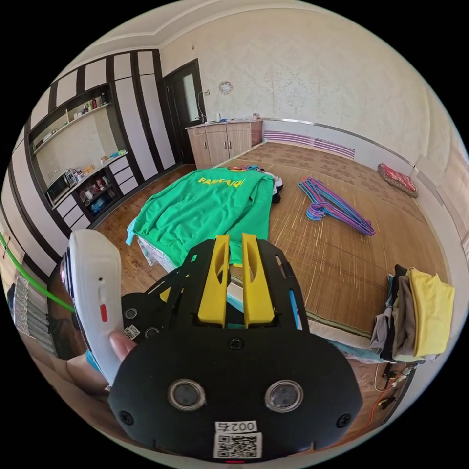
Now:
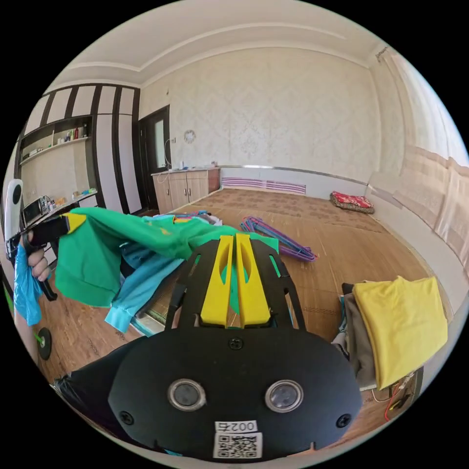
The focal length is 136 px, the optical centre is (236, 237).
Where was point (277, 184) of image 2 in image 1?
[326, 144]
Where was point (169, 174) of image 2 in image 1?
[206, 127]
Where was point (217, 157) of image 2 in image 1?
[259, 108]
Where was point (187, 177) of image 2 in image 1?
[227, 129]
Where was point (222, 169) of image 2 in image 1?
[264, 121]
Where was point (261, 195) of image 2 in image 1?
[309, 153]
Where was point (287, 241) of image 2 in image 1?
[348, 210]
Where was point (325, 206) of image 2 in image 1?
[374, 177]
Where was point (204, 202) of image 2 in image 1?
[251, 156]
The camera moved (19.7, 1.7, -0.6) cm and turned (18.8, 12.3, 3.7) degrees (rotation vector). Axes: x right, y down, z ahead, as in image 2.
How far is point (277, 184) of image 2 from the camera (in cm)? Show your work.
Same point in image 1: (326, 144)
Lens distortion: too large to triangulate
Depth by eye ≈ 224.6 cm
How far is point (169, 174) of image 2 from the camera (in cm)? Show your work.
Same point in image 1: (206, 127)
Lens distortion: too large to triangulate
Depth by eye ≈ 227.0 cm
